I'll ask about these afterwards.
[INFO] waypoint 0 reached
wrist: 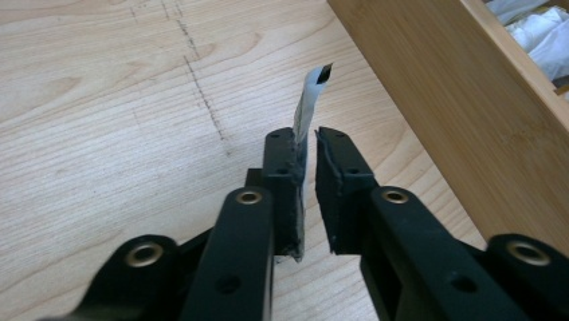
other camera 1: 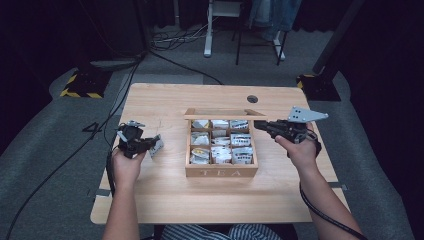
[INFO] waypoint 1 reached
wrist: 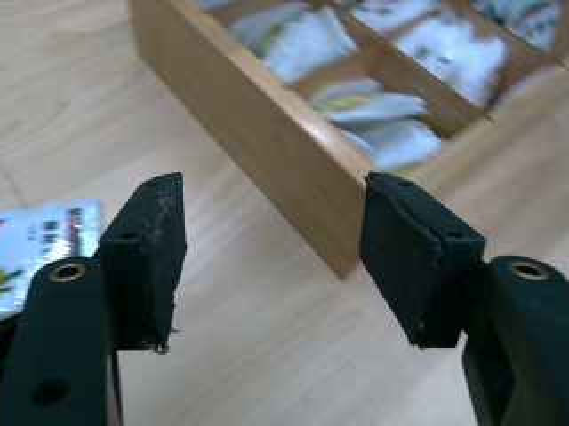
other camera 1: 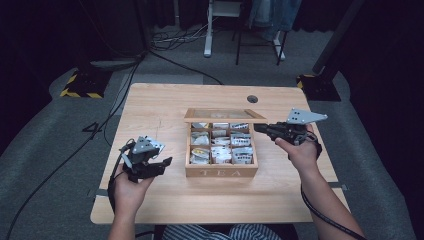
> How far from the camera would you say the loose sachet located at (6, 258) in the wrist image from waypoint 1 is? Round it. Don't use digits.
Seven inches
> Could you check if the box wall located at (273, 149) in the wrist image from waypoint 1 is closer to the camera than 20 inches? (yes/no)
Yes
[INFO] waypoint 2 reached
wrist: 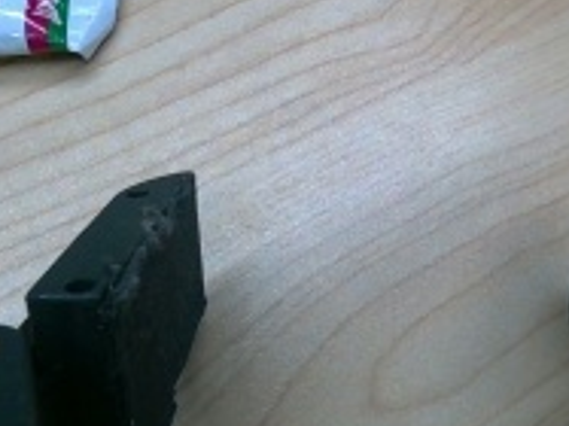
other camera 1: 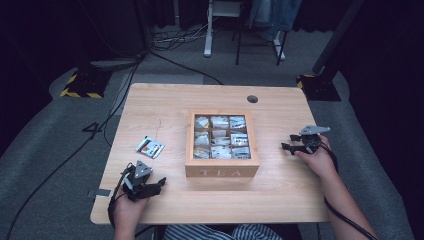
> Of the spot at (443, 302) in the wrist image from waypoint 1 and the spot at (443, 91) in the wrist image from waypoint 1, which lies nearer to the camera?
The spot at (443, 302) in the wrist image from waypoint 1
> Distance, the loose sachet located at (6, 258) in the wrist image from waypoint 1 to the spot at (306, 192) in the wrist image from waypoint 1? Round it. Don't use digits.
Six inches
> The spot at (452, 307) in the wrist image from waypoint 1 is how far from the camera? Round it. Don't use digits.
Three inches
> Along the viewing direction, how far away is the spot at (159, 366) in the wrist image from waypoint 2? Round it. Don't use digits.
Three inches
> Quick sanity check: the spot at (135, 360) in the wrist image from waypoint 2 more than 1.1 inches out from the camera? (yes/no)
Yes
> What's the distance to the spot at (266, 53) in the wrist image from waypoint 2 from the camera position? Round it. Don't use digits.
Five inches
